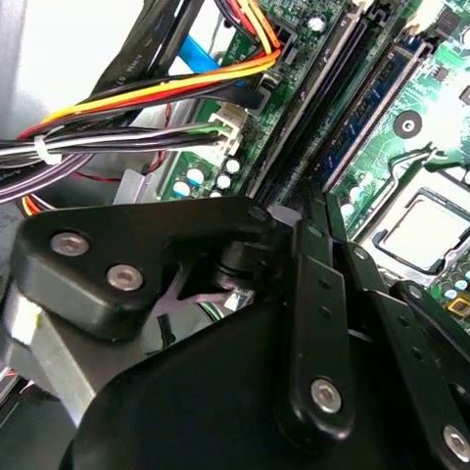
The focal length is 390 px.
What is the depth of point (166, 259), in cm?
9.1
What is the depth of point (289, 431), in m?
0.061
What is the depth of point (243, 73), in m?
0.124
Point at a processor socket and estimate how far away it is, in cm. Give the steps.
Location: (429, 220)
Endpoints: (385, 268), (463, 183)
Size in pixels = sqrt((463 - 385)**2 + (268 - 183)**2) = 115 px
Real size ~ 5.5 cm
Distance from the camera = focal length * real size / size in pixels = 390 * 5.5 / 115 = 18.7 cm
